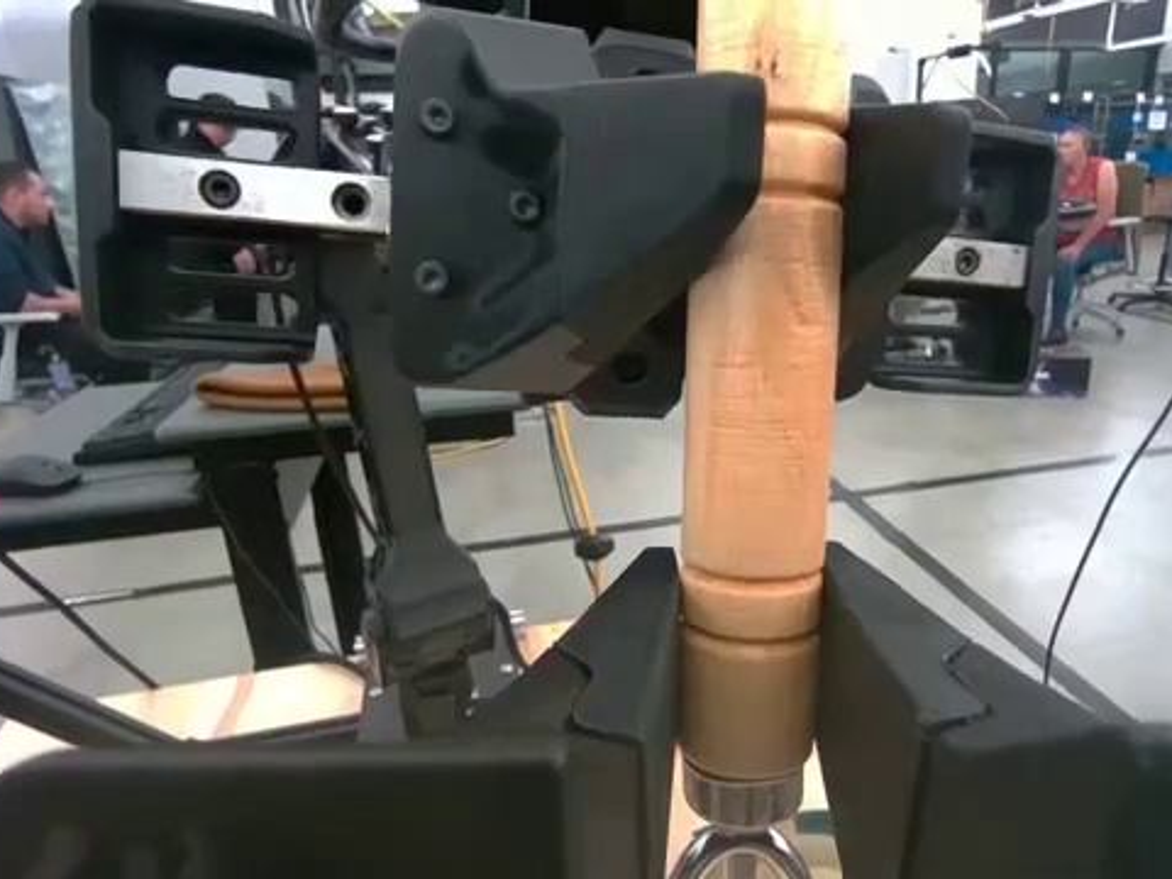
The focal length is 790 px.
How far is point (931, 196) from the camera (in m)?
0.083
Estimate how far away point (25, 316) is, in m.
3.146
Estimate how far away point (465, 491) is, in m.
3.274
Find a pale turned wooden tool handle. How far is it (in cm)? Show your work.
Position in the image: (767, 296)
Endpoints: (688, 387), (832, 392)
Span in pixels = sqrt((832 - 688)^2 + (392 - 387)^2) = 144 px
True span: about 1.6 cm
Distance = focal length * true span / span in pixels = 790 * 1.6 / 144 = 8.8 cm
